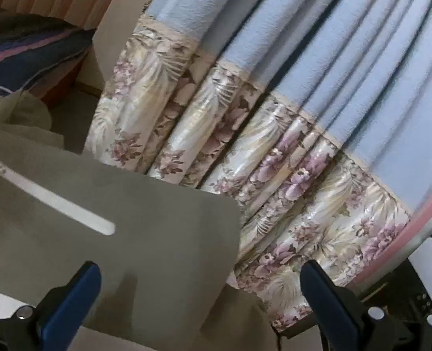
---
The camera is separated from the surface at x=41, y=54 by 1.035 m.
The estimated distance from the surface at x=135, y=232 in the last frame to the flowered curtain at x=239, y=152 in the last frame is 0.297 m.
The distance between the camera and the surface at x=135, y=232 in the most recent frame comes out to 0.162 m.
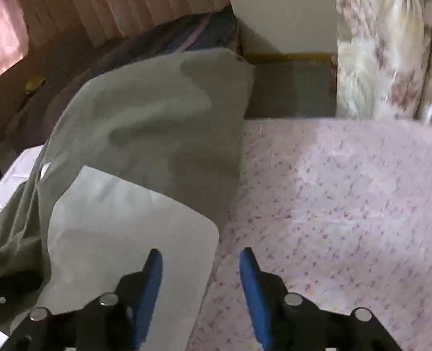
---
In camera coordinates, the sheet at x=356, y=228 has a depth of 0.185 m.
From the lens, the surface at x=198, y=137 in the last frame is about 0.195 m away.
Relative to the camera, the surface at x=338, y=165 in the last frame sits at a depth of 0.238 m.
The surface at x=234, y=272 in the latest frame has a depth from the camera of 0.188 m.
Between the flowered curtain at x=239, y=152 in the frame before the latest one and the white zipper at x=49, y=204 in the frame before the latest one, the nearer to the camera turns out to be the white zipper.
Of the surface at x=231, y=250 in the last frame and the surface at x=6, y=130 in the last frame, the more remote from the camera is the surface at x=6, y=130 in the last frame.
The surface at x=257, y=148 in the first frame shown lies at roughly 0.414 m from the camera.
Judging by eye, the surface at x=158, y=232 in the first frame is 0.167 m from the camera.
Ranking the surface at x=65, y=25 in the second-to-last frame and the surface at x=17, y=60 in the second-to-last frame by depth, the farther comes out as the surface at x=65, y=25 in the second-to-last frame.
